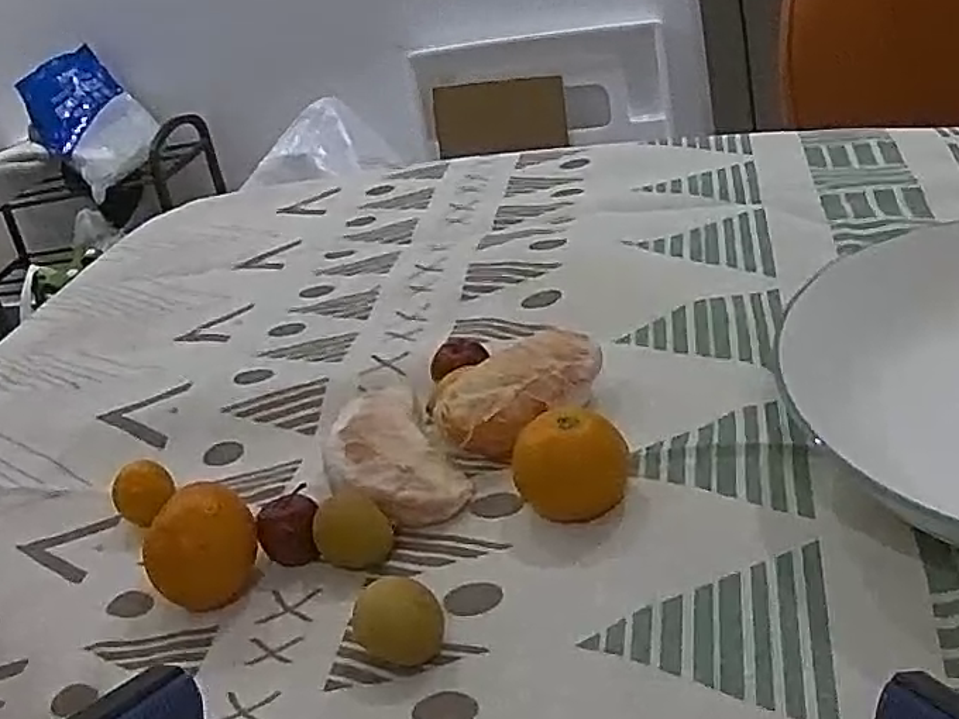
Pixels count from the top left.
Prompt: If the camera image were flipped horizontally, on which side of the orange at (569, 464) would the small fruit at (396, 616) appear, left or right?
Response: right

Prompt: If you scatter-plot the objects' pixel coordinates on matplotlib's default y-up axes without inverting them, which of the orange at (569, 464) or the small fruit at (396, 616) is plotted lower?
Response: the orange

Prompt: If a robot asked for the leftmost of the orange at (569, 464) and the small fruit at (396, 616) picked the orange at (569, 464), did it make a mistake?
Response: yes

